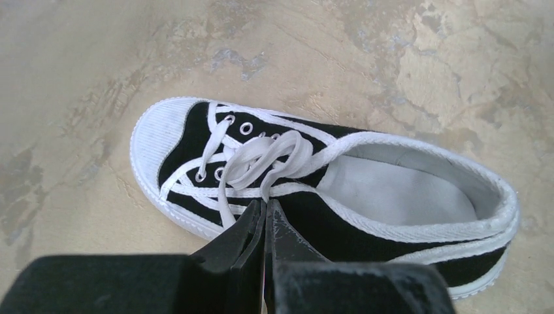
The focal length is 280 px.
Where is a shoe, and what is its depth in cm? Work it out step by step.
Position in the image: (387, 199)
Edge pixels: (130, 145), (513, 237)
Span in pixels = sqrt((513 - 130)^2 + (237 - 145)^2) = 394 px
True span: about 22.1 cm
Depth = focal length * true span / span in pixels = 280 * 22.1 / 394 = 15.7 cm
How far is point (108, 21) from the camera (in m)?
0.332
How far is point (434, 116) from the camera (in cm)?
21.5
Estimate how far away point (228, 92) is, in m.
0.257
